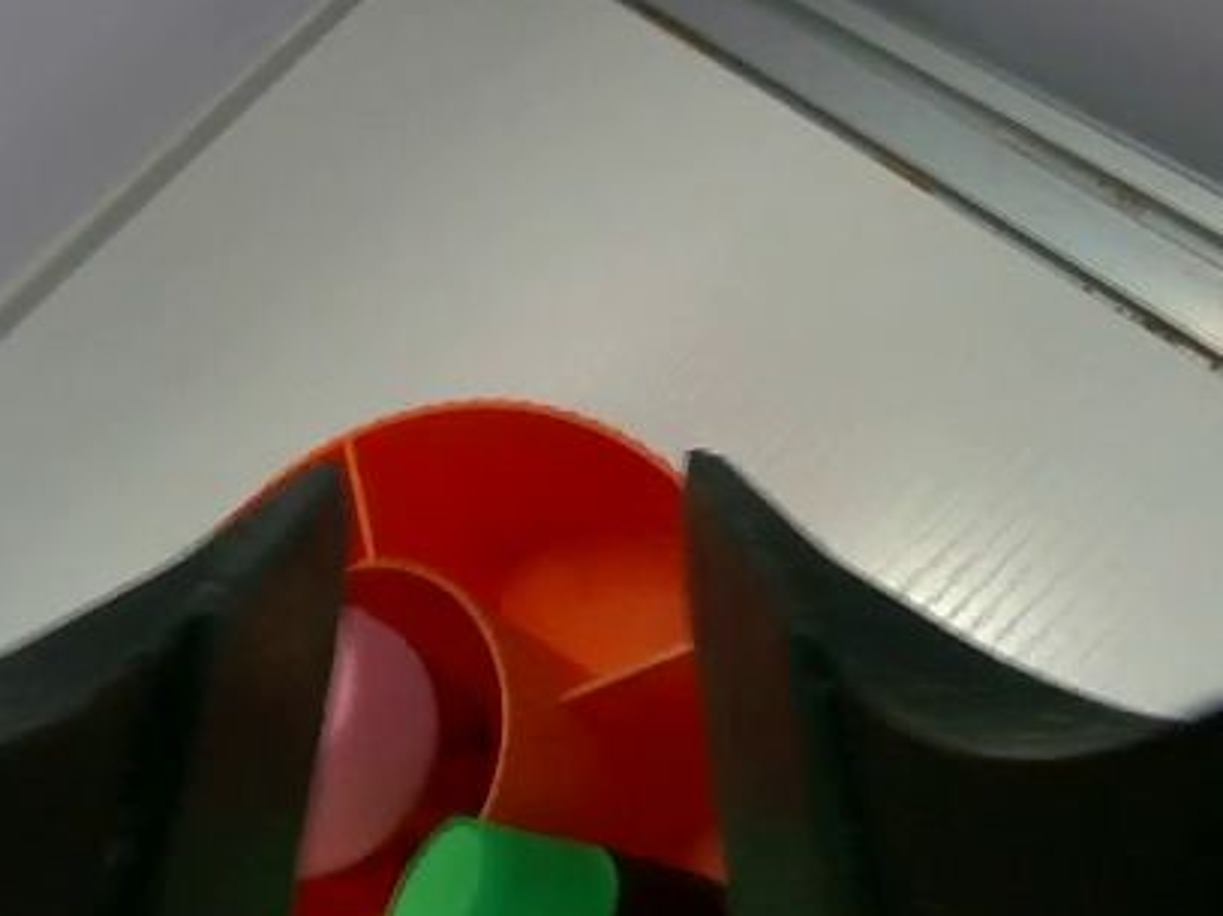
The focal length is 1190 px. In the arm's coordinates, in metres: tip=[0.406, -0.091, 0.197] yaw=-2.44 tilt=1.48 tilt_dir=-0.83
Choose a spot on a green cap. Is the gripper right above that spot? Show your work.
Green cap: at (500, 911)
Going straight down, the gripper lands at: (684, 651)
Error right in the picture ≈ -0.024 m
Error up in the picture ≈ -0.041 m
Picture right, in the arm's axes = (cos(yaw), sin(yaw)) = (cos(-2.44), sin(-2.44)) = (-0.764, -0.645)
Picture up, in the arm's axes = (-sin(yaw), cos(yaw)) = (0.645, -0.764)
Move = error right * picture right + error up * picture up = -0.024 * (-0.764, -0.645) + (-0.041) * (0.645, -0.764) = (-0.008, 0.047) m
Goal = tip + move = (0.406, -0.091) + (-0.008, 0.047) = (0.398, -0.044) m
Distance to move = sqrt((-0.008)^2 + 0.047^2) = 0.048 m
Lined up (within 0.02 m)? 0.048 >= 0.02, so no
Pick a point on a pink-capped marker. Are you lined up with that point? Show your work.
Pink-capped marker: at (380, 710)
Going straight down, the gripper lands at: (684, 651)
Error right in the picture ≈ -0.036 m
Error up in the picture ≈ -0.015 m
Picture right, in the arm's axes = (cos(yaw), sin(yaw)) = (cos(-2.44), sin(-2.44)) = (-0.764, -0.645)
Picture up, in the arm's axes = (-sin(yaw), cos(yaw)) = (0.645, -0.764)
Move = error right * picture right + error up * picture up = -0.036 * (-0.764, -0.645) + (-0.015) * (0.645, -0.764) = (0.018, 0.035) m
Goal = tip + move = (0.406, -0.091) + (0.018, 0.035) = (0.424, -0.056) m
Distance to move = sqrt(0.018^2 + 0.035^2) = 0.039 m
Lined up (within 0.02 m)? 0.039 >= 0.02, so no
